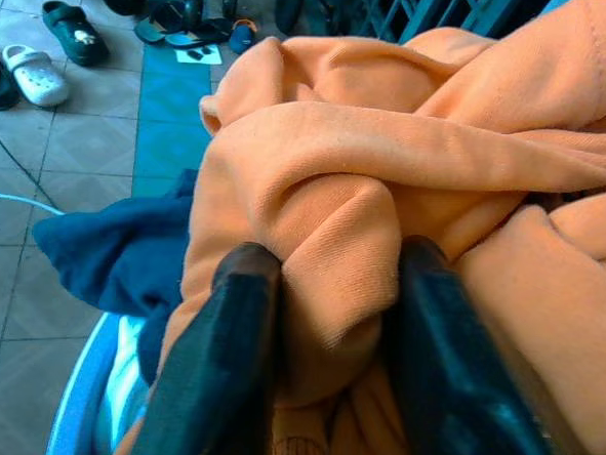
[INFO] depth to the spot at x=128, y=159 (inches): 37.8
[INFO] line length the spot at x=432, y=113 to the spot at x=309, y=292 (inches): 2.9
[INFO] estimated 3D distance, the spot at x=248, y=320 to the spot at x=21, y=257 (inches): 35.5
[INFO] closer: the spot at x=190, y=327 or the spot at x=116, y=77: spot at x=190, y=327
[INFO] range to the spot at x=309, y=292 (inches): 3.0
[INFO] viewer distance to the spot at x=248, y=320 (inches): 2.4
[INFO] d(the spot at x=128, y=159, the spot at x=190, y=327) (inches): 39.1
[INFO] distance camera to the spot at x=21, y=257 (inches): 31.0
